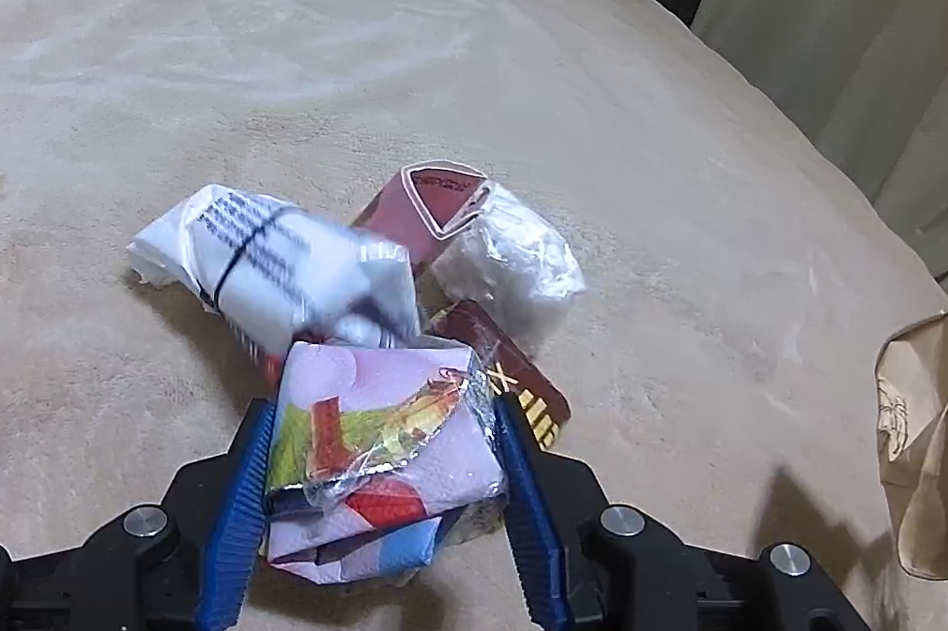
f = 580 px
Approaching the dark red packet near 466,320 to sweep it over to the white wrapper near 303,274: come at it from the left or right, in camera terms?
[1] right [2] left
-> 1
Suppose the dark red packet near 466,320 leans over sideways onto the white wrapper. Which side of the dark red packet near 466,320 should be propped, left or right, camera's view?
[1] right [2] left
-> 2
